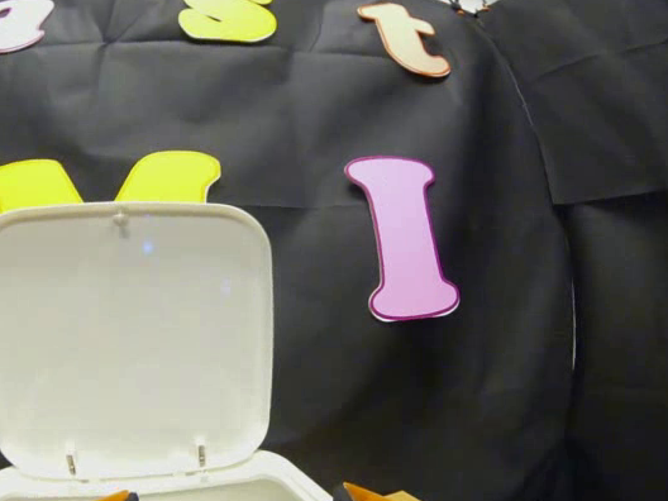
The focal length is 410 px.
[INFO] point x=138, y=348 observed depth: 22.8 cm
[INFO] point x=60, y=406 observed depth: 19.4 cm
[INFO] the lid at pixel x=122, y=337 observed depth: 22.3 cm
